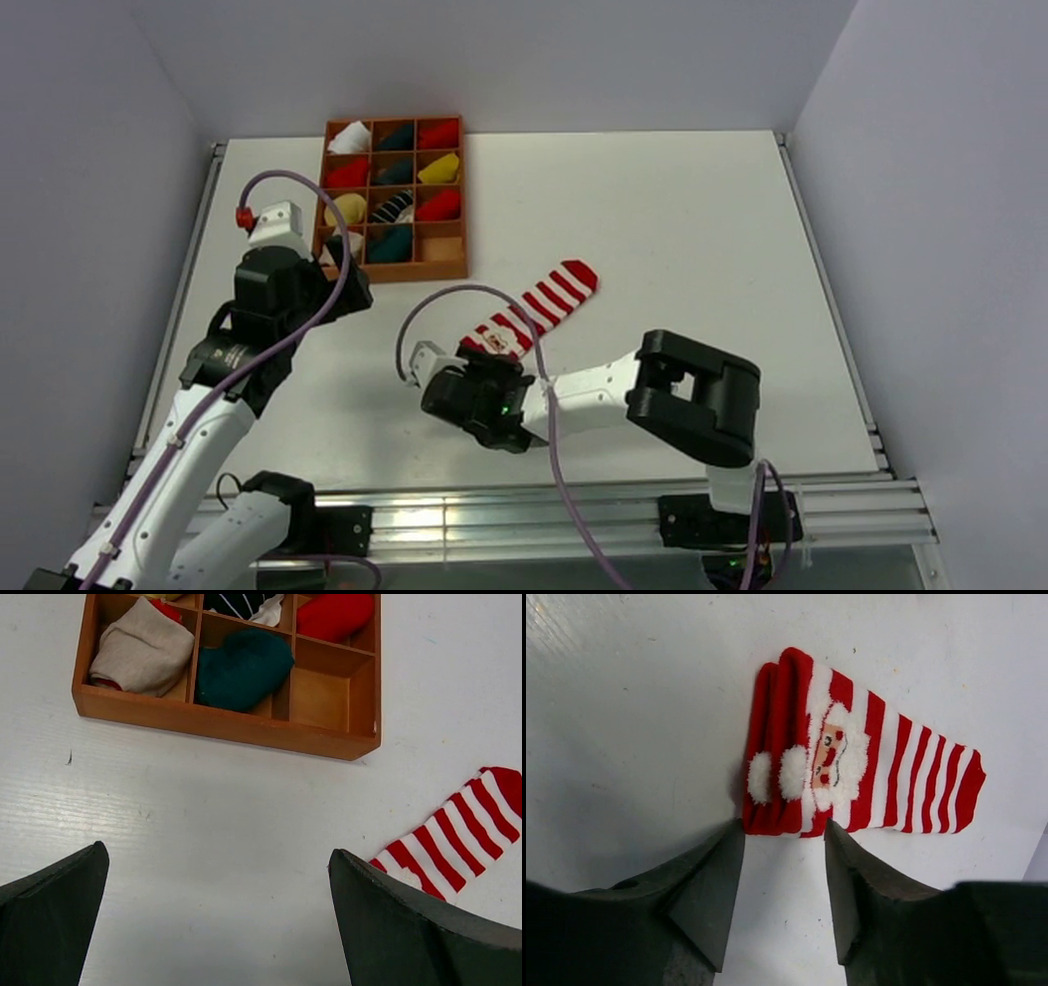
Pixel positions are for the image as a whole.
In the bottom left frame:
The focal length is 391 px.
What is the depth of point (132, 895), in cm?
31.7
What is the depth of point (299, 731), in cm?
32.9
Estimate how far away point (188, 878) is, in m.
0.331
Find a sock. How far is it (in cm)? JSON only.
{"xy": [458, 831], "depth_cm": 41.1}
